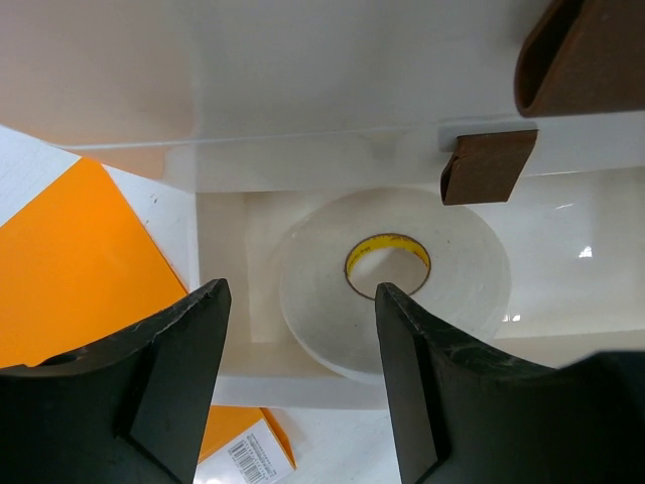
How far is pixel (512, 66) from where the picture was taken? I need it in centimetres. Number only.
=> 6.7
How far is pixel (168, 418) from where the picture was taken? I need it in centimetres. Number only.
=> 9.2
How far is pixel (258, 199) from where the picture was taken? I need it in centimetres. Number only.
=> 25.5
